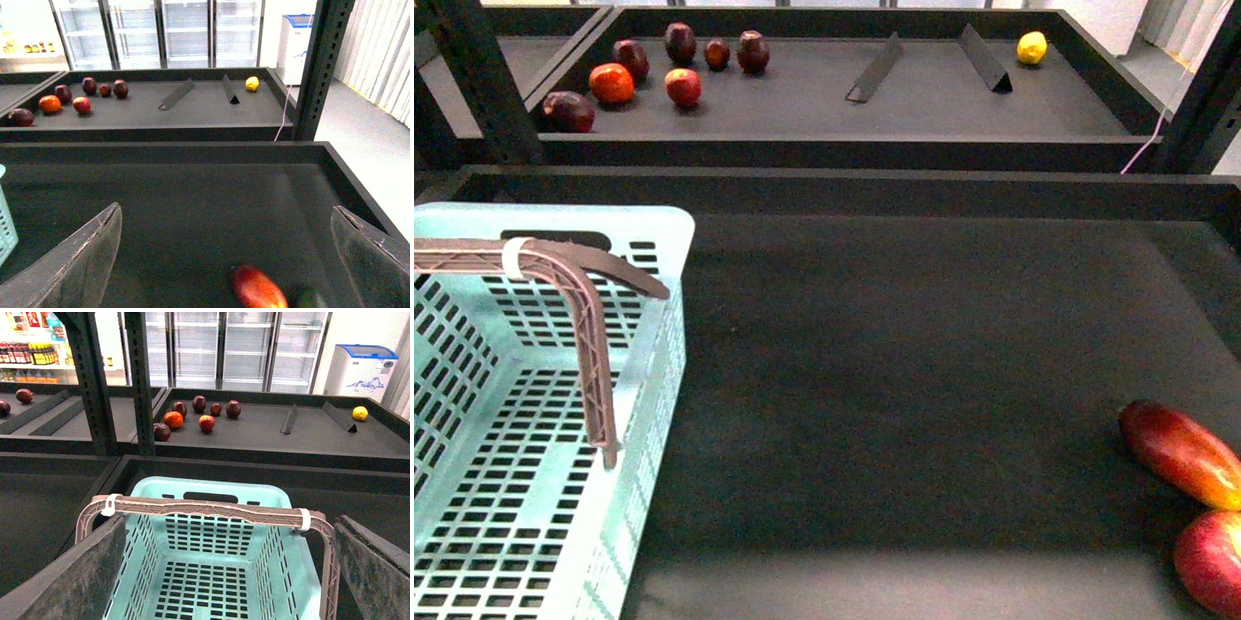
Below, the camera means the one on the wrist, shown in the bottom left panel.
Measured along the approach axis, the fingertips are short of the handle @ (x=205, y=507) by 0.136 metres.
